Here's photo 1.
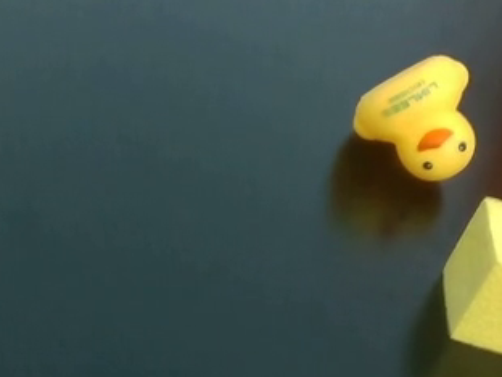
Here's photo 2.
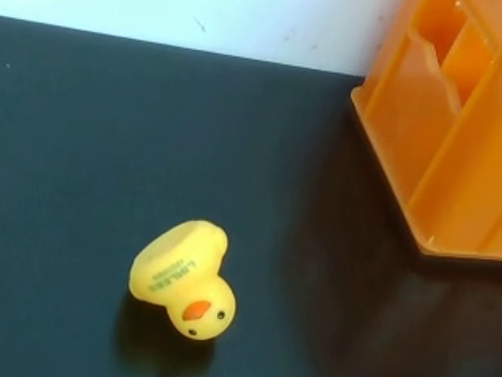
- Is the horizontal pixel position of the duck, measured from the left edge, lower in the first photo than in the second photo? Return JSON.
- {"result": "no"}
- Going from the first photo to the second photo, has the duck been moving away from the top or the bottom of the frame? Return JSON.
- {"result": "the top"}
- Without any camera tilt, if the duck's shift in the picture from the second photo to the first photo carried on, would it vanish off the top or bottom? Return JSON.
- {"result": "top"}
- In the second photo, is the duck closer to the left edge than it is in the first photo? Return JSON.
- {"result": "yes"}
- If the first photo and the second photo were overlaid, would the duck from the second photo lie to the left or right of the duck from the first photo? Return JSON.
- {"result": "left"}
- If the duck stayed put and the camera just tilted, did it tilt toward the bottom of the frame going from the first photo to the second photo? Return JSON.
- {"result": "no"}
